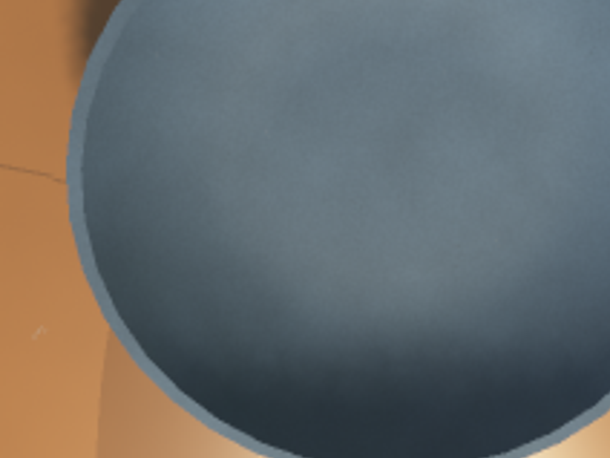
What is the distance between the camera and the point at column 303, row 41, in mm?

Approx. 214 mm.

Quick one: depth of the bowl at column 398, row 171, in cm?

Approx. 22.3 cm.

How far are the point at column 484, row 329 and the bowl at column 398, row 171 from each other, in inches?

Approx. 1.6 in.

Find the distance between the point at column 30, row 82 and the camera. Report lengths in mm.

Approx. 226 mm.

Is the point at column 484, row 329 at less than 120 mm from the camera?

No.

